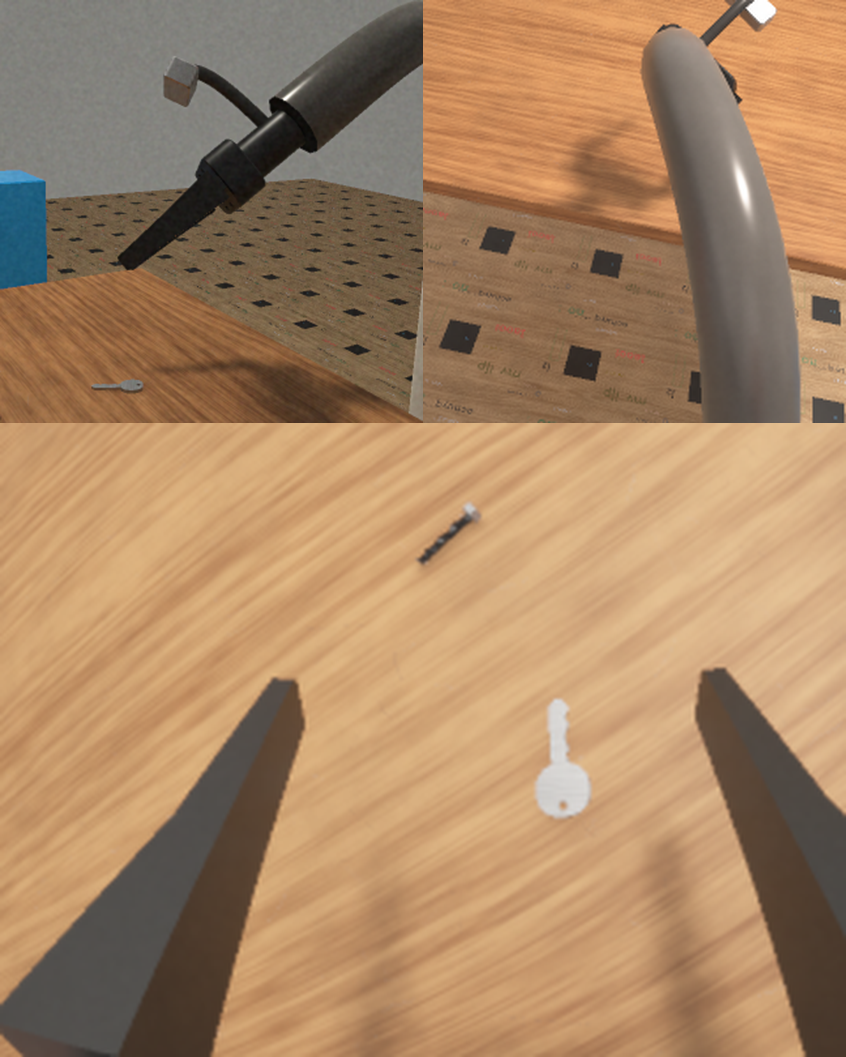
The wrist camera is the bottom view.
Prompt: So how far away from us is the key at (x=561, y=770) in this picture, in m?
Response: Approximately 0.281 metres.

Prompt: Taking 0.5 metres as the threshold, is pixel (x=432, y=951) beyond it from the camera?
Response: No.

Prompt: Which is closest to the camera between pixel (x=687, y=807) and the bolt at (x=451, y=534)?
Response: Pixel (x=687, y=807).

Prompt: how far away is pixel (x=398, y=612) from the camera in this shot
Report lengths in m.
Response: Approximately 0.330 metres.

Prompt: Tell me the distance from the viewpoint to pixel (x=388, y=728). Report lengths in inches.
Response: Approximately 12.6 inches.

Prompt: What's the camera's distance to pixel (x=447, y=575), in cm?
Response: Approximately 32.3 centimetres.

